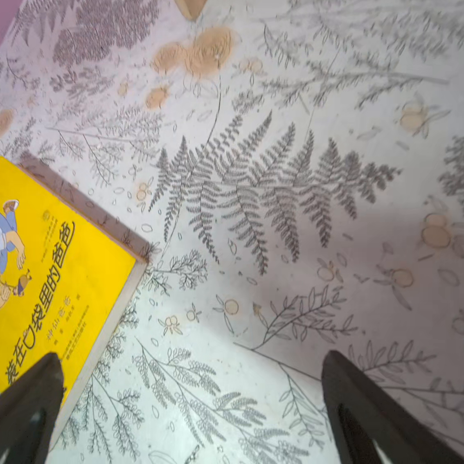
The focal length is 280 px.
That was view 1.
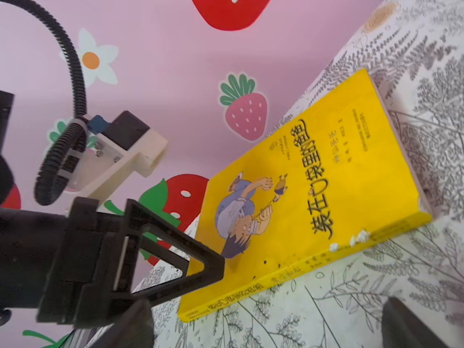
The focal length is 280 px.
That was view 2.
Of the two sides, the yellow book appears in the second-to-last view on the left.
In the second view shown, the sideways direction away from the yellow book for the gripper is left.
